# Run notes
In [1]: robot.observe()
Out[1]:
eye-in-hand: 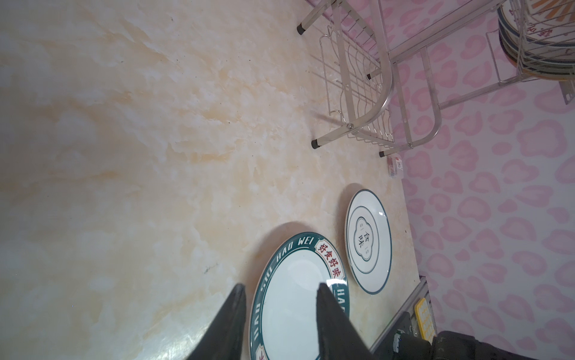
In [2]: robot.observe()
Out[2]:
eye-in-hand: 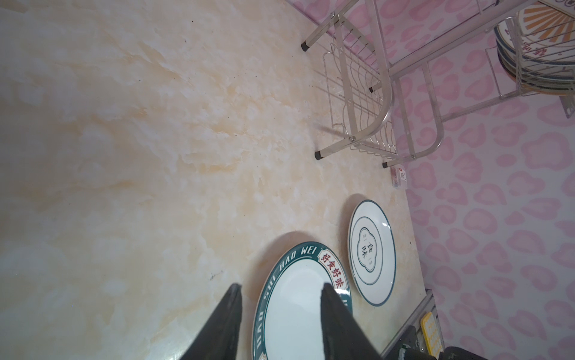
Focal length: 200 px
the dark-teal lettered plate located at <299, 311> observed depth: 11.8 inches.
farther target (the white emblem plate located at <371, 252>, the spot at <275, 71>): The white emblem plate located at <371, 252>.
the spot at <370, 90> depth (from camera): 24.9 inches.
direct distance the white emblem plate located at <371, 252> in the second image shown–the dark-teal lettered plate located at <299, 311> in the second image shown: 9.4 inches.
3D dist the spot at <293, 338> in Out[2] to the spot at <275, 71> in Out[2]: 15.8 inches.
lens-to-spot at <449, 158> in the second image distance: 25.4 inches.
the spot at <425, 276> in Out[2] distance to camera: 27.1 inches.
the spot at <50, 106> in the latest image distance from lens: 6.7 inches.
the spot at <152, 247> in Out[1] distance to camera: 7.6 inches.
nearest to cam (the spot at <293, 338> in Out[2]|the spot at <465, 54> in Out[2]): The spot at <293, 338> in Out[2].
